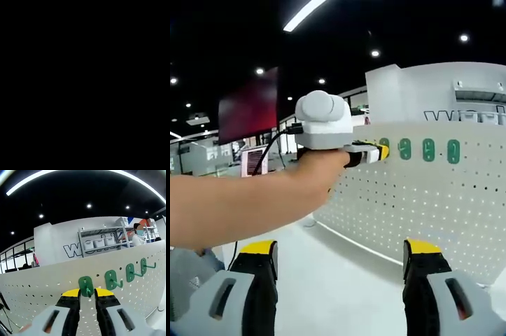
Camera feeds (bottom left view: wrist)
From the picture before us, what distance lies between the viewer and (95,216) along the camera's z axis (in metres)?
2.854

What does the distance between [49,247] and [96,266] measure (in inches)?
97.54

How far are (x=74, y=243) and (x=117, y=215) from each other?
2457 mm

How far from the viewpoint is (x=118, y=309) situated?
0.140 feet

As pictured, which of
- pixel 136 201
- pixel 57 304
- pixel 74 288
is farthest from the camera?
pixel 136 201

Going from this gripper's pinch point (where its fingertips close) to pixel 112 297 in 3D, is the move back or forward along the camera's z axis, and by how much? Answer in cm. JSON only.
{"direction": "back", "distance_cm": 5.6}

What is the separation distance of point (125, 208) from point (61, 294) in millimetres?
3804

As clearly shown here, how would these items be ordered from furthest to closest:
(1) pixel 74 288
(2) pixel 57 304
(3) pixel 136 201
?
(3) pixel 136 201, (1) pixel 74 288, (2) pixel 57 304

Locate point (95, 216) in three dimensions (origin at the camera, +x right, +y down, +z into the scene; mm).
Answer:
(513, -1576, 2850)

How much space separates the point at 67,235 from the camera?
256.4 cm

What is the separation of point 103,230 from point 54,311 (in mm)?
2518

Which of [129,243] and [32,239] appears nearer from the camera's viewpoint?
[129,243]

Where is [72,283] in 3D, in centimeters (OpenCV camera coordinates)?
(-2.0, 5.8, 12.8)

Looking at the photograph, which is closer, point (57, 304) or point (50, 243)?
point (57, 304)

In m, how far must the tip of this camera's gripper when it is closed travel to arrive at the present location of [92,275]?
0.021

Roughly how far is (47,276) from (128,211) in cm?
403.4

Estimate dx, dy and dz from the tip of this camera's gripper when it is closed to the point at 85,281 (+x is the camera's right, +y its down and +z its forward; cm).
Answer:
(0.1, -0.1, 0.5)

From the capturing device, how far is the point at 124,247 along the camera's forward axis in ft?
8.572

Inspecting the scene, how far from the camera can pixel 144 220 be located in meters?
2.995

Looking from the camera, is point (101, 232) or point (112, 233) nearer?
point (101, 232)

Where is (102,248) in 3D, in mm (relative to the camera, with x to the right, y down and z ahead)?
(712, -144, 2559)

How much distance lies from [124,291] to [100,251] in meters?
2.483

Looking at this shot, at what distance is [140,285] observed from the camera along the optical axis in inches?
5.41

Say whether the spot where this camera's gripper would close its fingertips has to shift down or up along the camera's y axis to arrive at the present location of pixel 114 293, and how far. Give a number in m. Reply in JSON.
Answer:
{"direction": "down", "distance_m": 0.035}

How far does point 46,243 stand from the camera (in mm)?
2298

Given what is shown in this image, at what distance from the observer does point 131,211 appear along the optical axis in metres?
2.678

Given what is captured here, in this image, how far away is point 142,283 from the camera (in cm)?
13.8
